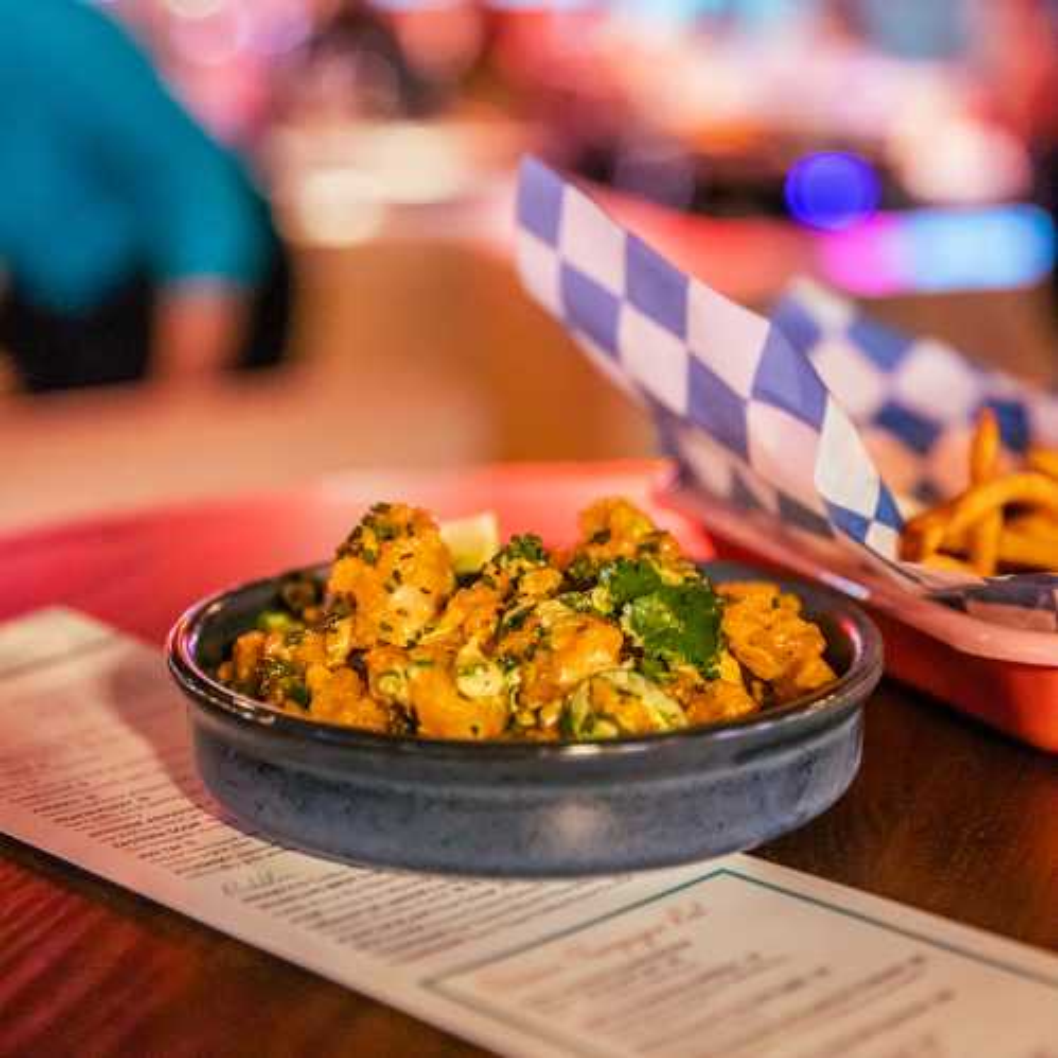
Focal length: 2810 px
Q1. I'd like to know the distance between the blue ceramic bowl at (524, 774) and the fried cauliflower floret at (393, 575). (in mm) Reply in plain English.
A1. Going straight from the blue ceramic bowl at (524, 774) to the fried cauliflower floret at (393, 575) covers 73 millimetres.

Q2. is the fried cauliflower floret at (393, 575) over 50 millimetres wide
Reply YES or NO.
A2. NO

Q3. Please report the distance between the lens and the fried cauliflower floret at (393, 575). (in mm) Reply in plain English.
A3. In camera coordinates, the fried cauliflower floret at (393, 575) has a depth of 634 millimetres.

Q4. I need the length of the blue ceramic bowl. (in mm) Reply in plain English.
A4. The span of the blue ceramic bowl along its longest direction is 139 millimetres.

